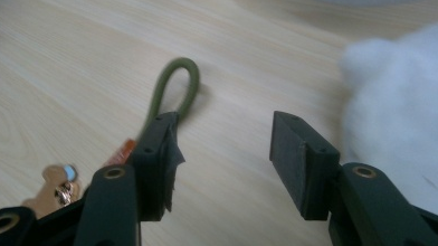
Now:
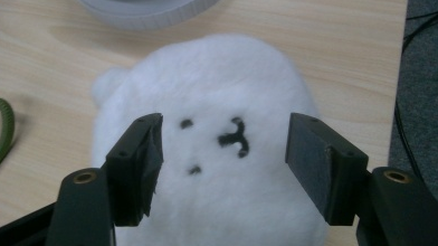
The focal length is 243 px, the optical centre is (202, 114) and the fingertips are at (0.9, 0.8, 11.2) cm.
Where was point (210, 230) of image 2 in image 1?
out of view
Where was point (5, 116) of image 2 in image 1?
[193, 79]
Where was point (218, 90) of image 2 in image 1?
out of view
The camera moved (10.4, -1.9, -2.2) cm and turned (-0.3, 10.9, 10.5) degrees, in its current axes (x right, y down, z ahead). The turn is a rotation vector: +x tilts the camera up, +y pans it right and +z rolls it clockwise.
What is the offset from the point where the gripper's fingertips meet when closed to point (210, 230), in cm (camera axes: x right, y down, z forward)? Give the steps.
In image 1: out of view, so can't triangulate
Estimated depth ~ 14.5 cm
Right of the camera = (x - centre x) * depth / focal length = (210 - 202) * 14.5 / 243 = 0.5 cm
Down from the camera = (y - centre y) * depth / focal length = (230 - 114) * 14.5 / 243 = 6.9 cm
Offset = (right, down, depth) - fingertips = (0.5, 6.9, 14.5) - (0.9, 0.8, 11.2) = (-0.4, 6.1, 3.3) cm
Is that point where the fingertips would close? no
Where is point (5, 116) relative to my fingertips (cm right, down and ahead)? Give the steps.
In image 1: (193, 79)
Lens distortion: small
Corrected for the turn = (193, 79) rotated by (0.3, -10.9, -10.5) degrees = (139, 83)
Shift in x = 139 - 5 = 134 px
Pixels from centre = 139 - 202 = -63 px
Depth = (focal length * move right - pixels from centre * move ahead) / shift = (243 * 10.4 - (-63) * (-2.2)) / 134 = (2527.2 - 138.6) / 134 = 2388.6 / 134 = 17.8 cm
Right of the camera ~ -14.6 cm
Down from the camera ~ 0.1 cm
Offset = (right, down, depth) - fingertips = (-14.6, 0.1, 17.8) - (0.9, 0.8, 11.2) = (-15.5, -0.7, 6.6) cm
Is that point where the fingertips would close? no
